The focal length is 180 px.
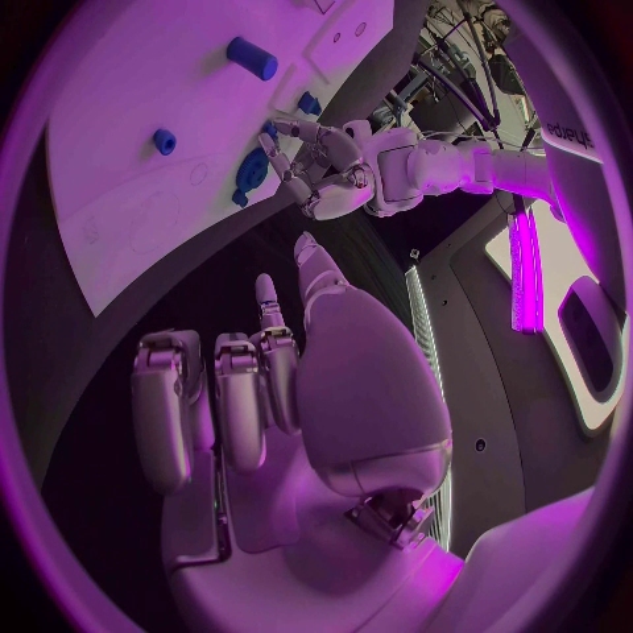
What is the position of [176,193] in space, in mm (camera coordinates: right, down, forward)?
(-138, -100, 134)

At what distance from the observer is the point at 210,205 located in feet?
0.667

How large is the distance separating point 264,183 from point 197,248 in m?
0.162

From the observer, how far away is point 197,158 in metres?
0.129

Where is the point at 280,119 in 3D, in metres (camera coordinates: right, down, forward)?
(-0.040, -0.201, 0.172)

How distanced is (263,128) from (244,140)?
3.2 cm

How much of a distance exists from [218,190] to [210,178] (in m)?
0.031

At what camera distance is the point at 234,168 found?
7.56 inches

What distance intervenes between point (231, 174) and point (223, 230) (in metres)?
0.144

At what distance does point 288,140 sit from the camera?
25.2cm

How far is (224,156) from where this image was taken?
0.529 ft

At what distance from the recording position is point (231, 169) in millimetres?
189

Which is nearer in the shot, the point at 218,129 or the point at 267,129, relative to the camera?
the point at 218,129

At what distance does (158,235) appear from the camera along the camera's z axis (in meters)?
0.147

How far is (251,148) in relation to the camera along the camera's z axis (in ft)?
0.624

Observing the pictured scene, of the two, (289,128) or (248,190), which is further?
(248,190)

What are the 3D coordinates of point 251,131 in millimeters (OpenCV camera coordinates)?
(-74, -181, 166)

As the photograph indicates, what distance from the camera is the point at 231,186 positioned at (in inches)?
8.56

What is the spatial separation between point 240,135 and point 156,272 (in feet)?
0.618

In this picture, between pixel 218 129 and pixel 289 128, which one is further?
pixel 289 128

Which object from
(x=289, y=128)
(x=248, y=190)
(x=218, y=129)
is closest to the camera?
(x=218, y=129)

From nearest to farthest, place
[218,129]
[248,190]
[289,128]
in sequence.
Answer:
[218,129]
[289,128]
[248,190]

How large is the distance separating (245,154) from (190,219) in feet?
0.330
